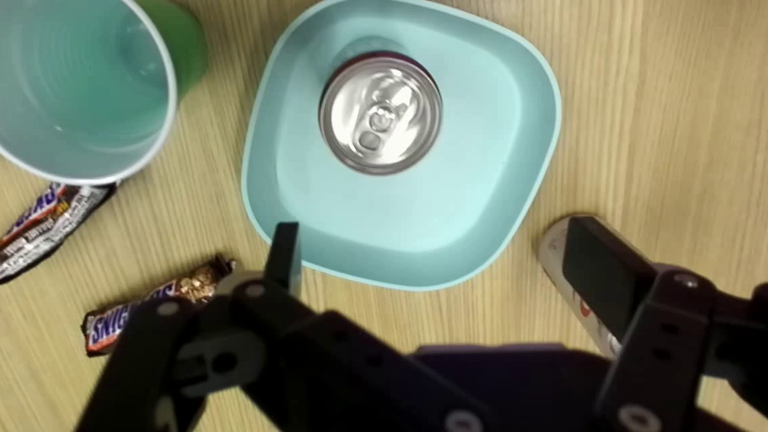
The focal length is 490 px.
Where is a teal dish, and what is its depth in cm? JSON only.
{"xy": [406, 230], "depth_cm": 36.0}
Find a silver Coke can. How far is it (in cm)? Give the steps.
Pixel: (379, 109)
Endpoints: (358, 170), (404, 49)
Size in the image = √((404 - 358)² + (170 - 49)²) = 129 px
Actual size ≈ 5.8 cm
Depth = focal length · actual size / size in the image = 490 · 5.8 / 129 = 22.0 cm
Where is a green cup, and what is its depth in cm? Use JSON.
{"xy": [79, 52], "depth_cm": 27.4}
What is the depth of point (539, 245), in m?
0.367
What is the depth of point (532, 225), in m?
0.360
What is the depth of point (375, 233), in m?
0.360
